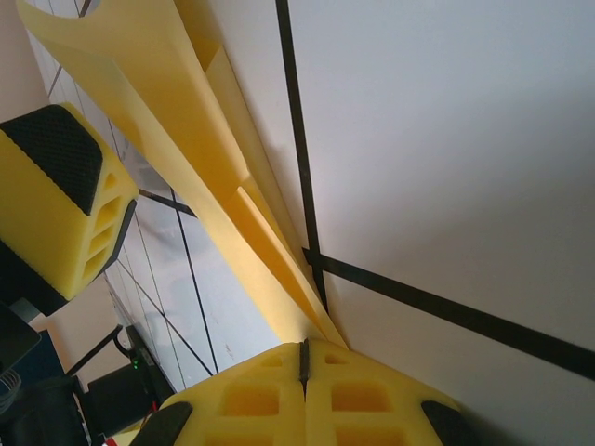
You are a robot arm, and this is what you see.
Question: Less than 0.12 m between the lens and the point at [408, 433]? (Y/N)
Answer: Y.

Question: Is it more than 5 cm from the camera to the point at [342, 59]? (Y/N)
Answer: Y.

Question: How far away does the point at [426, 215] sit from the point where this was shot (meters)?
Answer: 0.056 m.

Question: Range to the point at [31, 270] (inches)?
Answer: 4.5 in.

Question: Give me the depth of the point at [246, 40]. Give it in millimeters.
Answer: 81 mm.

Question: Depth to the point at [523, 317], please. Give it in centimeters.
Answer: 4.8 cm.

